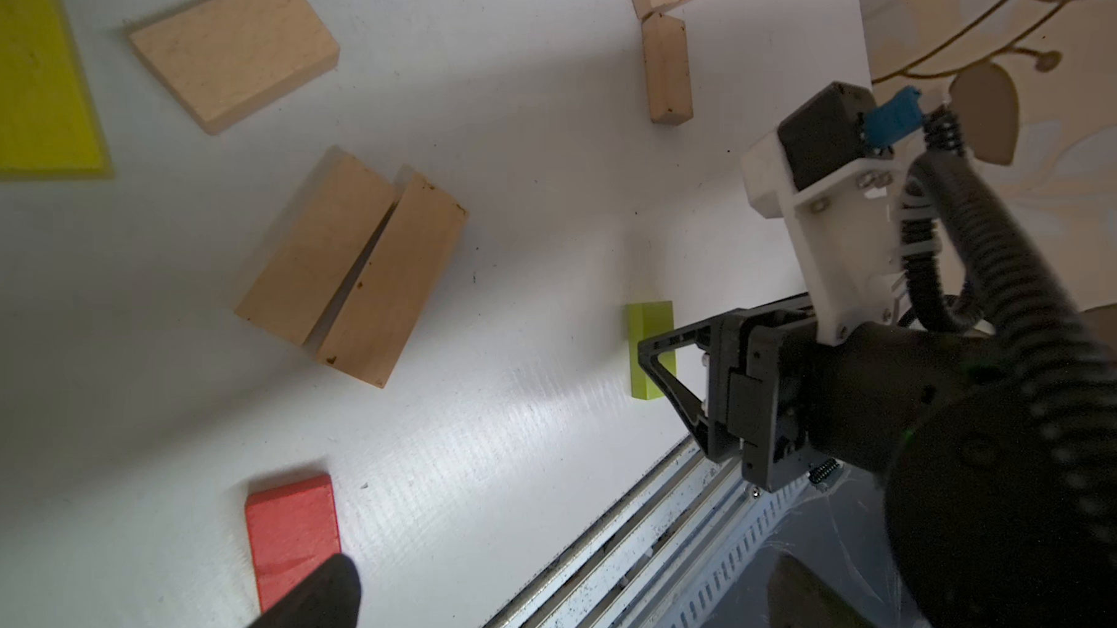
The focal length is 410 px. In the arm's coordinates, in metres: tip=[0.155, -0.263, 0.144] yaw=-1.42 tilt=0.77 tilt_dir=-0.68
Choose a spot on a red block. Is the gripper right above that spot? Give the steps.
Red block: pixel (291, 526)
Where the gripper would land: (410, 460)
Gap right in the picture: about -0.049 m
Gap up in the picture: about -0.014 m
Picture right, in the arm's axes = (cos(yaw), sin(yaw)) = (cos(-1.42), sin(-1.42)) = (0.150, -0.989)
Picture up, in the arm's axes = (-sin(yaw), cos(yaw)) = (0.989, 0.150)
Move = gap right * picture right + gap up * picture up = -0.049 * (0.150, -0.989) + (-0.014) * (0.989, 0.150) = (-0.021, 0.046) m
Target = tip + move = (0.155, -0.263) + (-0.021, 0.046) = (0.134, -0.217) m
Distance to move = sqrt((-0.021)^2 + 0.046^2) = 0.051 m
Lined up (within 0.02 m)? 0.051 >= 0.02, so no
